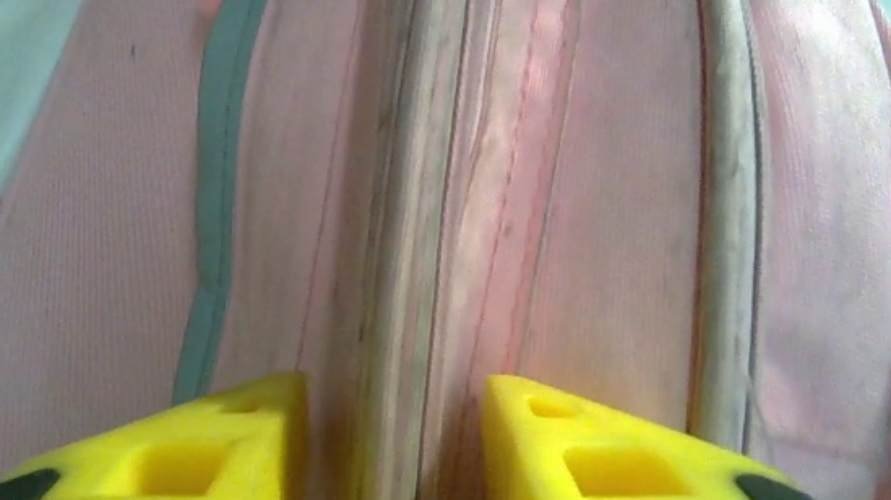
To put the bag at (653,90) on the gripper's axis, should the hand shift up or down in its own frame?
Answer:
up
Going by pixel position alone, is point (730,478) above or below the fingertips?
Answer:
below
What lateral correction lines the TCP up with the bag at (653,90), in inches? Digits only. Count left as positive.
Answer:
-1.7
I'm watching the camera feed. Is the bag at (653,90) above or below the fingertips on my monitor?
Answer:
above
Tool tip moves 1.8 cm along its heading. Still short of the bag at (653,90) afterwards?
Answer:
yes
